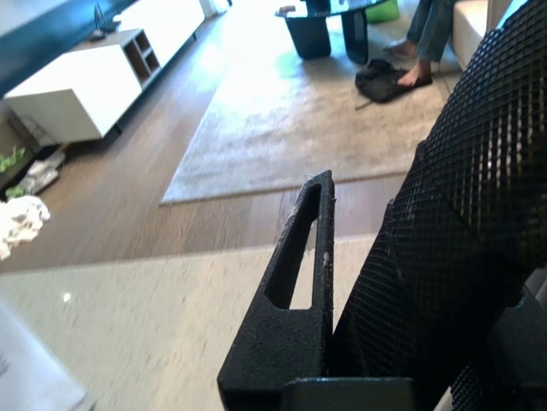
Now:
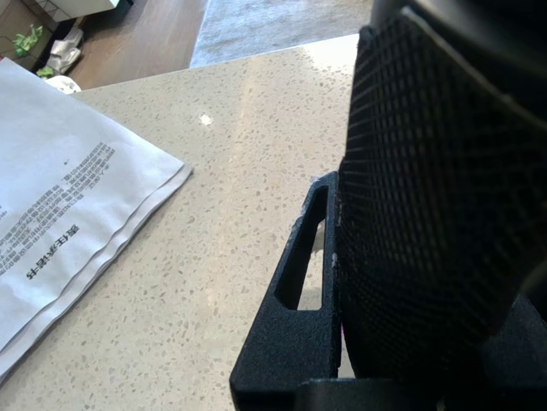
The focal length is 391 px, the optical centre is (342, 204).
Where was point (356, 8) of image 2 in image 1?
[330, 154]
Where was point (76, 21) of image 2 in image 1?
[61, 146]
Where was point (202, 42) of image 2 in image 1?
[181, 174]
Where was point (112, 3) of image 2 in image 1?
[101, 133]
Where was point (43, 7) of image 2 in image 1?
[32, 132]
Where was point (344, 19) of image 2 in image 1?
[319, 163]
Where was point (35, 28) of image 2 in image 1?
[17, 150]
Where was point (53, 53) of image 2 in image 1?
[29, 174]
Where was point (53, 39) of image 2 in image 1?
[33, 161]
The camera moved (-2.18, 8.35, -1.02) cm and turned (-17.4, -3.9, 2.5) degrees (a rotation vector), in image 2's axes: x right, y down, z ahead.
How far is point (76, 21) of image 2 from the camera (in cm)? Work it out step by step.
Same point in image 1: (61, 146)
Lens distortion: small
Without the rotation = (61, 146) rotated by (17.4, 3.9, -2.5) degrees = (72, 34)
Disparity in y = 34 - 21 = 13 px
Pixels from centre = 34 - 204 = -170 px
Depth = (focal length × move down - pixels from centre × move ahead) / disparity = (391 × 8.35 - (-170) × (-1.02)) / 13 = (3264.85 - 173.4) / 13 = 3091.45 / 13 = 237.8 cm
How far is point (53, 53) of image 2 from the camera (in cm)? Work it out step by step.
Same point in image 1: (29, 174)
Lens distortion: small
Without the rotation = (29, 174) rotated by (17.4, 3.9, -2.5) degrees = (49, 67)
Disparity in y = 67 - 53 = 14 px
Pixels from centre = 67 - 204 = -137 px
Depth = (focal length × move down - pixels from centre × move ahead) / disparity = (391 × 8.35 - (-137) × (-1.02)) / 14 = (3264.85 - 139.74) / 14 = 3125.11 / 14 = 223.2 cm
